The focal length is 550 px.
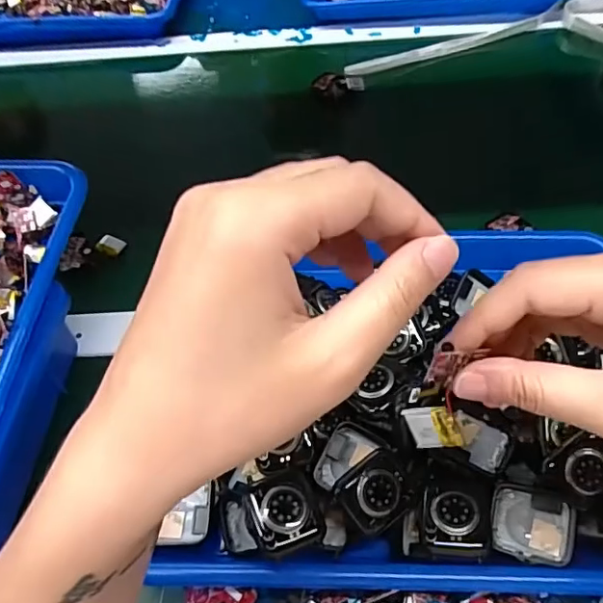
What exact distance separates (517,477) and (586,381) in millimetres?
156

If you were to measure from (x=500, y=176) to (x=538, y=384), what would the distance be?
7.059ft

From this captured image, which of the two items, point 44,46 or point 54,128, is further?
point 54,128

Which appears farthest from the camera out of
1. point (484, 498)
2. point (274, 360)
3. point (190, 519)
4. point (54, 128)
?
point (54, 128)

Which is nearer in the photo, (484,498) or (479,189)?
(484,498)

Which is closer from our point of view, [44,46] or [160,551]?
[160,551]

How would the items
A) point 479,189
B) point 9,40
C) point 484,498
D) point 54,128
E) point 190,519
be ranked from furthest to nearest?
point 479,189
point 54,128
point 9,40
point 190,519
point 484,498

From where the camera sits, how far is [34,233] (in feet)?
1.302

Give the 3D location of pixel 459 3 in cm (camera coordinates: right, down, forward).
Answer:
(20.2, -37.6, 69.7)

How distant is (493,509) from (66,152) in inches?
65.19

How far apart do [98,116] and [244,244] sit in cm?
166.7

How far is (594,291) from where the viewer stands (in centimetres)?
17.8

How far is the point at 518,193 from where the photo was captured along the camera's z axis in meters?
2.167

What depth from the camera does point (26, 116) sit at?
1522 millimetres

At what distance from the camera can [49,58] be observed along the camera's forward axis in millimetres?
793

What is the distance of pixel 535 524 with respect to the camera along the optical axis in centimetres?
28.4

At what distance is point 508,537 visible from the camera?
28.4 centimetres

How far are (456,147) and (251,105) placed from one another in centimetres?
115.4

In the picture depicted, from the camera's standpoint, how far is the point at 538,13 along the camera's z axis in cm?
66.3

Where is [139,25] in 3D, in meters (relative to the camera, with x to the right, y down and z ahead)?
(-0.204, -0.349, 0.720)

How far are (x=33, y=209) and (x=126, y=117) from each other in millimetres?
1370

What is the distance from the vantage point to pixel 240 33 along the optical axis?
72.2cm

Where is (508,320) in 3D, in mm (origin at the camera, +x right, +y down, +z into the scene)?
(75, 7, 194)
